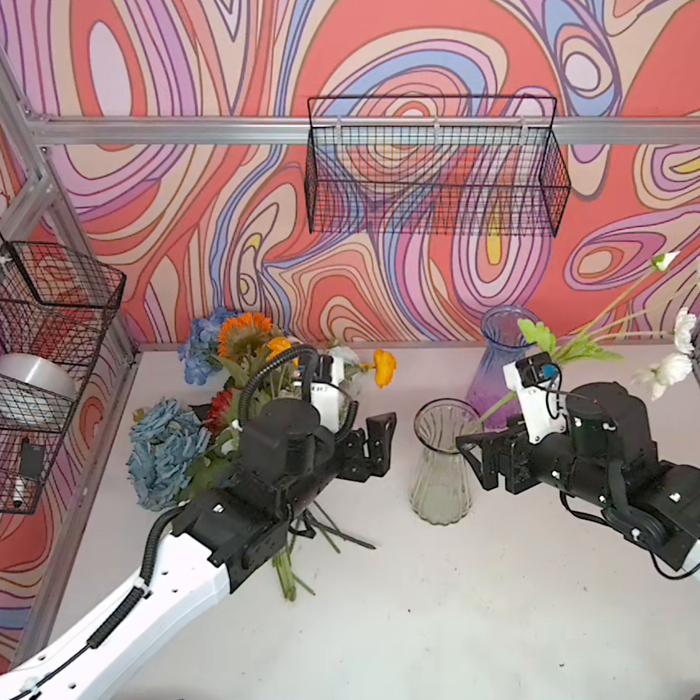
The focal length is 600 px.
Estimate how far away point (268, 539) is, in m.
0.541
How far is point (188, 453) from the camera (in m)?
0.886
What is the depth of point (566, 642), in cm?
86.3
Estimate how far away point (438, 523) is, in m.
0.959
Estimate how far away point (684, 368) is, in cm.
66.5
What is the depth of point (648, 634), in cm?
86.0
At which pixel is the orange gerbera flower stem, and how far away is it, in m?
(238, 335), 0.995 m
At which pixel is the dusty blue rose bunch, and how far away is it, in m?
(166, 444), 0.909 m
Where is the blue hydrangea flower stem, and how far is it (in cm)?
(198, 352), 112.6 cm
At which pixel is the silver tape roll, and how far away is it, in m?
(22, 389), 0.708 m
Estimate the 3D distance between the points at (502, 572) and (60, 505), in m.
0.745
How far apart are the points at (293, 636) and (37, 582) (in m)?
0.429
